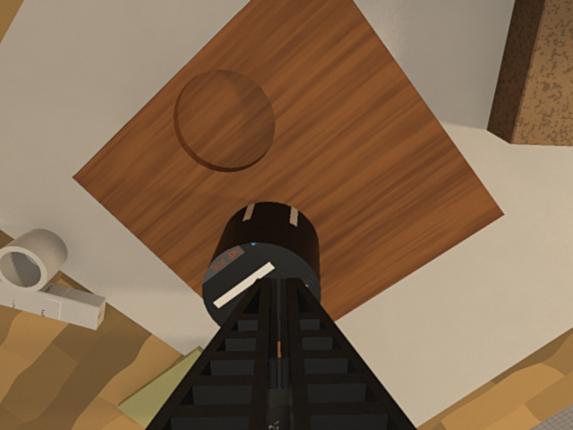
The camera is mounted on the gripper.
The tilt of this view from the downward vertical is 24 deg.
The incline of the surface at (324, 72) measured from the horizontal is 0 deg.
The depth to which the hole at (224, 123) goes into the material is 0.7 cm.
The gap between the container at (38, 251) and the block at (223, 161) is 8.3 cm.
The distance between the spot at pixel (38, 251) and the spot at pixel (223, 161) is 14.8 cm.
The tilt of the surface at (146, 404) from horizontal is 0 deg.
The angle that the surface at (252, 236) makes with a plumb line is 0 deg.
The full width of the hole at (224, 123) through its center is 4.4 cm.
